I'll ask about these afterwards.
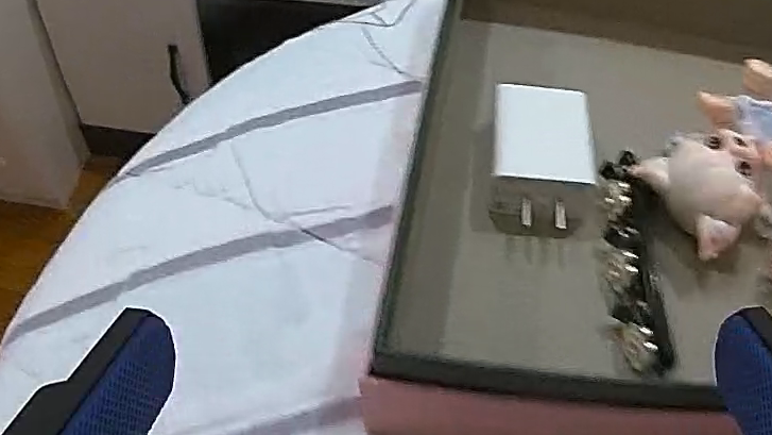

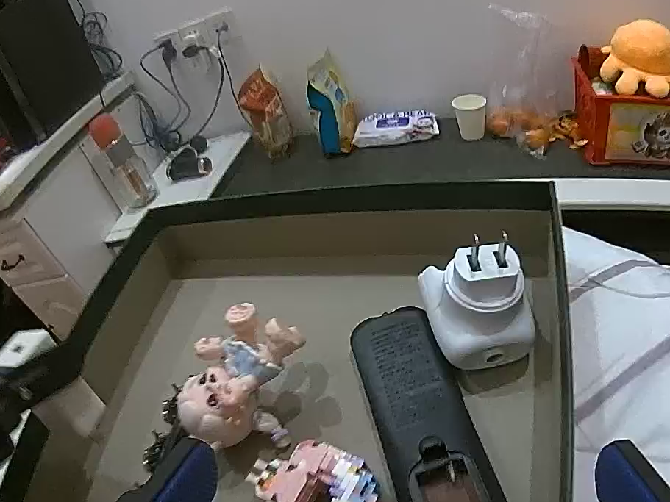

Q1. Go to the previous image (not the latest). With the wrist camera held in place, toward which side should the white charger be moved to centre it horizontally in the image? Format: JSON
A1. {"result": "left"}

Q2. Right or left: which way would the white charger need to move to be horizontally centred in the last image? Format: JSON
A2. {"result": "left"}

